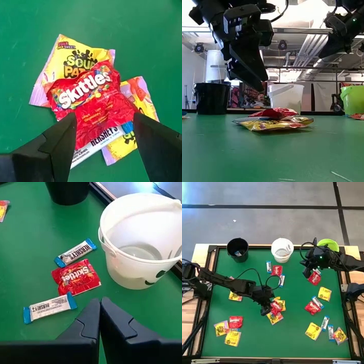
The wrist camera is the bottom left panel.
From the image, the width of the red packet at (76, 278) is estimated at 8 cm.
Going straight from the red packet at (76, 278) to the white bucket at (149, 239) covers 17 cm.
By my estimate, the white bucket at (149, 239) is 35 cm from the camera.
